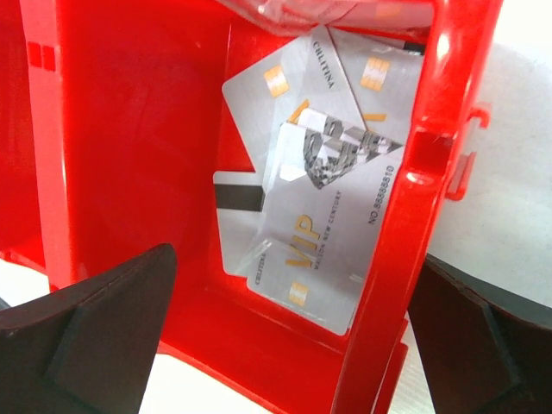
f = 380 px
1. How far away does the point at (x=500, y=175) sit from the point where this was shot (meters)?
About 0.128 m
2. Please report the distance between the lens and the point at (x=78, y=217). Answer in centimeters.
About 13.4 cm
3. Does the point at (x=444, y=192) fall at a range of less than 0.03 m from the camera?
No
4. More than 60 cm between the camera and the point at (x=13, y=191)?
No
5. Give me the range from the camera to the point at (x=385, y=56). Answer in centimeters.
About 13.2 cm
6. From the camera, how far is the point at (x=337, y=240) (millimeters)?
About 159 mm
